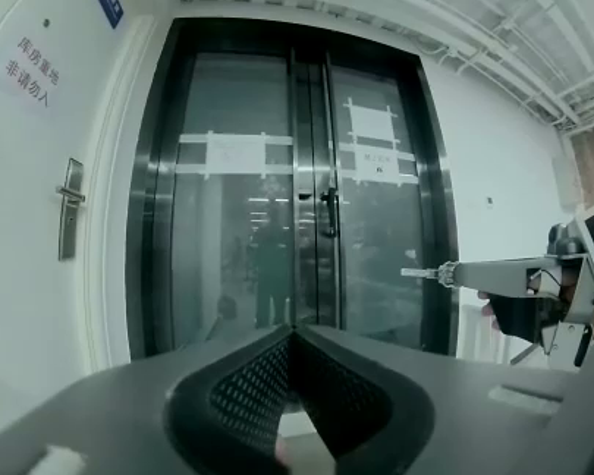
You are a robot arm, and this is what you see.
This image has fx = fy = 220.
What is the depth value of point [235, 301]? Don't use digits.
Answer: one thousand fifty-seven millimetres
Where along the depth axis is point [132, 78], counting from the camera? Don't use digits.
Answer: six hundred sixty-six millimetres
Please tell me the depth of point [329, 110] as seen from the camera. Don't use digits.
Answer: one thousand one hundred forty-one millimetres
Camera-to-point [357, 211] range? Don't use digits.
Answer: one thousand one hundred eighty-nine millimetres
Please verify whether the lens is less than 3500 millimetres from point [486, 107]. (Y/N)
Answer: Y
